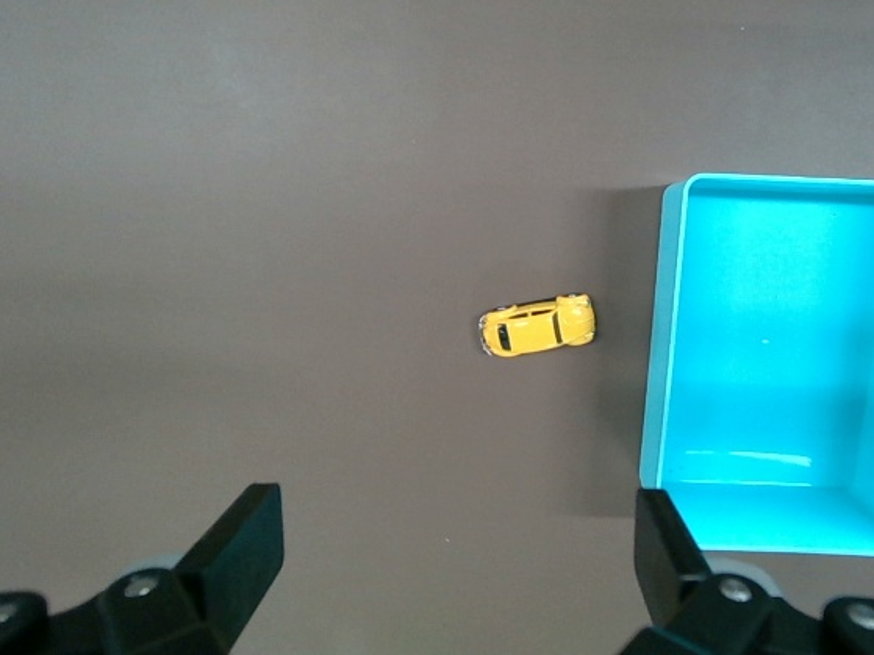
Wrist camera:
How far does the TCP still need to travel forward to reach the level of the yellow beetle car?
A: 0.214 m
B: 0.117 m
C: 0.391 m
C: 0.391 m
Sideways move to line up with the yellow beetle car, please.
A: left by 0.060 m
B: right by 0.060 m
B: right by 0.060 m
